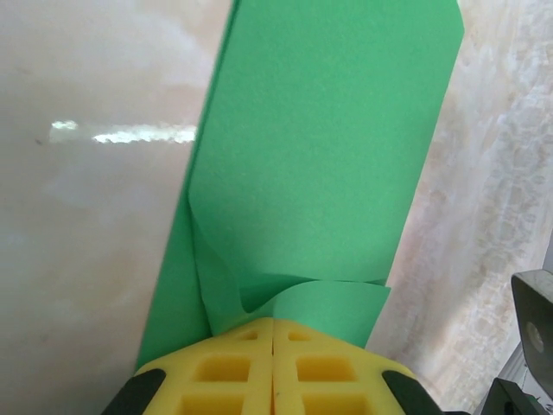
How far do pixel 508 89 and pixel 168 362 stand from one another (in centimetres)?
22.2

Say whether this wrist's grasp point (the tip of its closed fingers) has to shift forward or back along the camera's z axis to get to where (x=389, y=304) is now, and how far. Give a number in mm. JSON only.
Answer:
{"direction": "forward", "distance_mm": 52}

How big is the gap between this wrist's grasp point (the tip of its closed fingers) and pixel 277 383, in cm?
3.4

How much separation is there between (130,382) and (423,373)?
0.192 meters

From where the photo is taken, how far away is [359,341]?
5.19 inches

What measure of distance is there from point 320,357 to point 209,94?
5.9 cm

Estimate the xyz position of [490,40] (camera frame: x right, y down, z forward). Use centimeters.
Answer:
(10.3, -8.0, 15.8)

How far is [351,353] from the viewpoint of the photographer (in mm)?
71

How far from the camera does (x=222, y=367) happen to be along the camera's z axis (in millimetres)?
72

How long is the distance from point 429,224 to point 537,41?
0.497ft

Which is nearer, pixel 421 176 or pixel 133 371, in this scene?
pixel 133 371

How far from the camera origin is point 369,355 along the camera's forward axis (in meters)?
0.070

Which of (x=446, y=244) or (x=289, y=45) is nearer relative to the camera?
(x=289, y=45)

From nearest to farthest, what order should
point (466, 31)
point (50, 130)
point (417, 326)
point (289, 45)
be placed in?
point (50, 130) → point (289, 45) → point (466, 31) → point (417, 326)

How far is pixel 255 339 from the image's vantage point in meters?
0.078

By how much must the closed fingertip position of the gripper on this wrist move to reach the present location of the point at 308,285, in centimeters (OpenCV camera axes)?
(1.1, -1.2, 0.9)

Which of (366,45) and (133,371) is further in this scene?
(366,45)

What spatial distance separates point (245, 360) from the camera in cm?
7.0

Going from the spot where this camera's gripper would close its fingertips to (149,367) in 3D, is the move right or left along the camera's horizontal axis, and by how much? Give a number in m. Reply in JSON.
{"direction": "left", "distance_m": 0.024}

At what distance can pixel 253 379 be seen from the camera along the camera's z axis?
6.1 centimetres

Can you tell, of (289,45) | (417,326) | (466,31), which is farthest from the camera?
(417,326)

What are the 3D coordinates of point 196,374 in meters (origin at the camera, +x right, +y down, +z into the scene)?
(-0.015, 0.032, 0.067)

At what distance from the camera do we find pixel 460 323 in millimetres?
228

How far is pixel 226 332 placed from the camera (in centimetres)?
8.1

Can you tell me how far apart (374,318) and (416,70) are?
3.74 inches

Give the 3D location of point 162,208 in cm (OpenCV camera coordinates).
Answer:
(-2.1, 0.0, 6.6)

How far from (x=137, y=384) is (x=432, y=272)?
0.507ft
